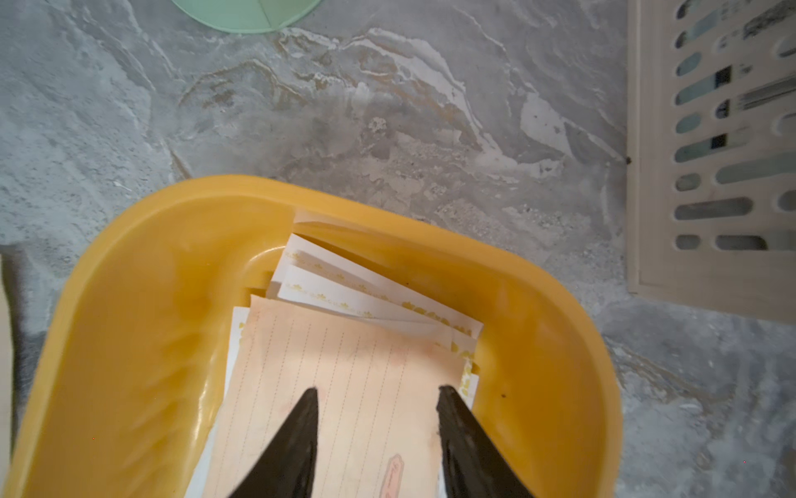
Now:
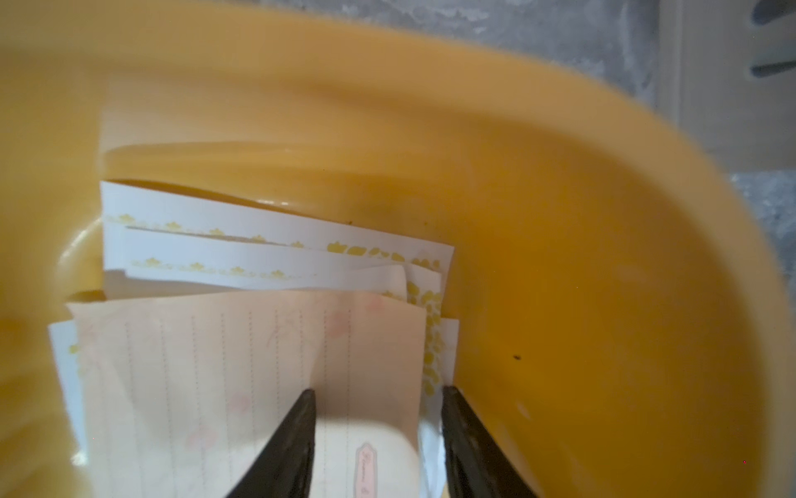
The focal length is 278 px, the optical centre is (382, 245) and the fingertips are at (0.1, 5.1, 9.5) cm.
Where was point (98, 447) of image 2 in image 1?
[233, 392]
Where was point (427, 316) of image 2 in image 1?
[462, 366]
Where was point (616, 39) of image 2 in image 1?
[598, 205]
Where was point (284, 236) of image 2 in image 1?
[377, 290]
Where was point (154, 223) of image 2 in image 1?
[308, 263]
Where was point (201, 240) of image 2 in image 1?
[329, 281]
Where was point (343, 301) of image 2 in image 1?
[405, 342]
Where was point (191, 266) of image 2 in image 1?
[318, 295]
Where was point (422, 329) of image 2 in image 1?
[457, 375]
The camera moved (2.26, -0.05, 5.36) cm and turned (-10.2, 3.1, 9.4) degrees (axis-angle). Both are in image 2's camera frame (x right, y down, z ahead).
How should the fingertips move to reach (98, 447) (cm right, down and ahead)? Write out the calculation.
Match in image 1: (233, 392)
Lens distortion: small
Without the rotation = (233, 392) rotated by (10.2, -3.1, -9.4) degrees = (247, 358)
Parallax in x = 247 - 98 = 149 px
Pixels from centre = 247 - 382 = -135 px
Depth = (focal length * move right - pixels from centre * move ahead) / parallax = (278 * 2.26 - (-135) * 5.36) / 149 = (628.28 - (-723.6)) / 149 = 1351.88 / 149 = 9.1 cm
Right of the camera ~ -9.3 cm
Down from the camera ~ 6.2 cm
From the fingertips = (right, down, depth) - fingertips = (-9.3, 6.2, 9.1) - (0.1, 5.1, 9.5) = (-9.4, 1.1, -0.4) cm
Would the fingertips close on that exact spot? no
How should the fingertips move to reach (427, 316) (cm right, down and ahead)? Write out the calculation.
Match in image 1: (462, 366)
Lens distortion: small
Without the rotation = (462, 366) rotated by (10.2, -3.1, -9.4) degrees = (456, 298)
Parallax in x = 456 - 427 = 29 px
Pixels from centre = 456 - 382 = 74 px
Depth = (focal length * move right - pixels from centre * move ahead) / parallax = (278 * 2.26 - 74 * 5.36) / 29 = (628.28 - 396.64) / 29 = 231.64 / 29 = 8.0 cm
Right of the camera = (x - centre x) * depth / focal length = (427 - 382) * 8.0 / 278 = 1.3 cm
Down from the camera = (y - centre y) * depth / focal length = (316 - 245) * 8.0 / 278 = 2.0 cm
From the fingertips = (right, down, depth) - fingertips = (1.3, 2.0, 8.0) - (0.1, 5.1, 9.5) = (1.2, -3.1, -1.5) cm
Would the fingertips close on that exact spot? no
